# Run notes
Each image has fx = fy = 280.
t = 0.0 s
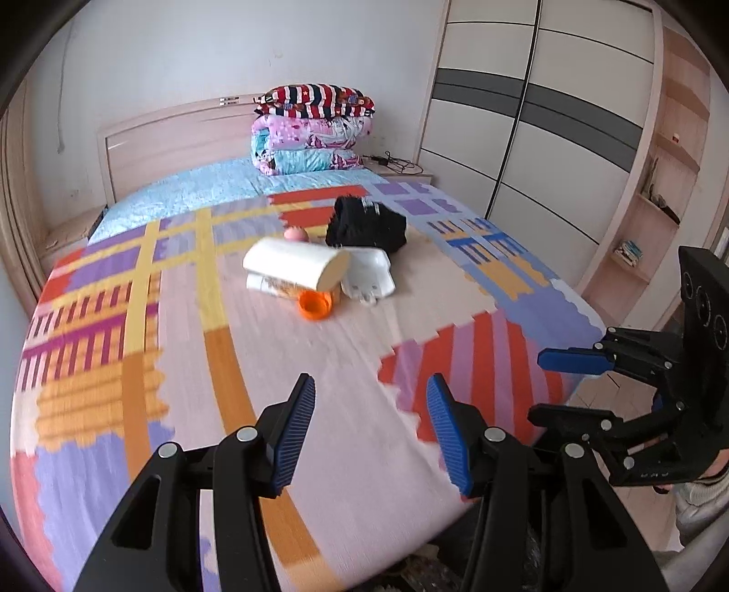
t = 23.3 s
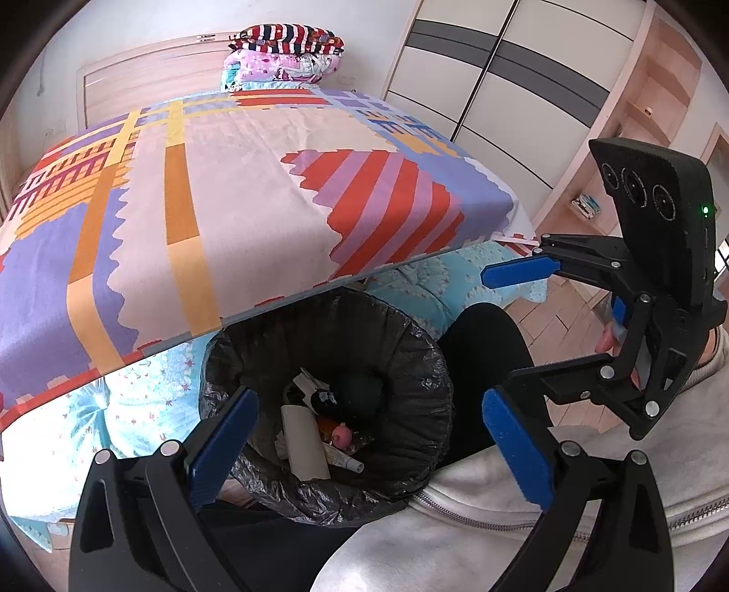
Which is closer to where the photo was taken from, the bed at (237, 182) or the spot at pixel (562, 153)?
The bed at (237, 182).

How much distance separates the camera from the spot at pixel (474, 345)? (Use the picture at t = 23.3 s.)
Around 457 mm.

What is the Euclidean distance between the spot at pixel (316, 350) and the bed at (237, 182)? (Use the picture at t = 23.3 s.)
Around 226 mm.

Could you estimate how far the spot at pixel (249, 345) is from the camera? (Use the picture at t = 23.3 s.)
Around 272 mm.

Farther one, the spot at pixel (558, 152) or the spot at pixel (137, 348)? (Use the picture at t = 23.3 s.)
The spot at pixel (558, 152).

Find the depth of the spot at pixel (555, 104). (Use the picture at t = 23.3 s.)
Around 1056 mm.

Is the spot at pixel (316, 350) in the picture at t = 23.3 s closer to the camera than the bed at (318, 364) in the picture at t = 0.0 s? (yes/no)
No.

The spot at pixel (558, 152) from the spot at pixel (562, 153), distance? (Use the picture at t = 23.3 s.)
Around 31 mm.

